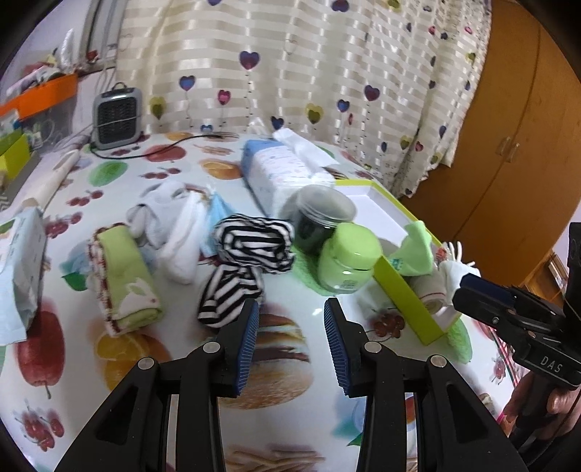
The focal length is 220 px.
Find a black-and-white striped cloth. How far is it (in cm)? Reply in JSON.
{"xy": [261, 243], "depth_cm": 19.7}
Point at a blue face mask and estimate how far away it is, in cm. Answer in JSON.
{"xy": [218, 210], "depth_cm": 23.8}
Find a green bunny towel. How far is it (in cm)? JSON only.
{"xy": [130, 304], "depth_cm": 13.1}
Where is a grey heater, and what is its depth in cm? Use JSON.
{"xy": [124, 115], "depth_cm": 31.2}
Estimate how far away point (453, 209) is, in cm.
83.9
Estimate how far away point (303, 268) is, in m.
0.24
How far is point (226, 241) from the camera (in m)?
0.19
